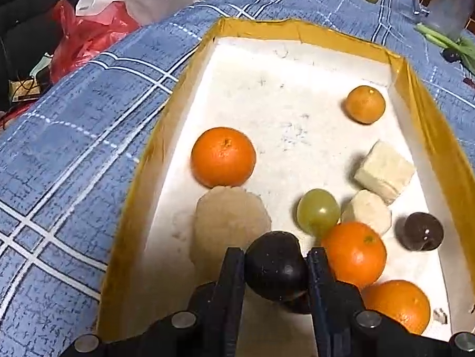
In a y-up frame laid over the photo, is the y component of the offset vector from the dark round fruit at <276, 265> toward the green grape at <317, 210> negative or positive?
positive

If the green grape at <317, 210> shifted slightly right in the frame, would the horizontal distance between the green grape at <317, 210> and the large orange at <223, 156> shrink?
no

Suppose the lens faces north horizontally: is the long tray at <456, 154> more to the west or east of the image centre?
east

If you cut the photo vertically between the dark brown ball and the green grape at <317, 210>, would the green grape at <317, 210> be on the left-hand piece?
yes

Dragging both straight at the camera, does the smaller orange at <364, 104> reach it after the dark round fruit at <276, 265>?
yes

Would a hand coming straight in from the right edge of the frame pass the large orange at <223, 156>'s horizontal position before reaching the dark brown ball's?
no

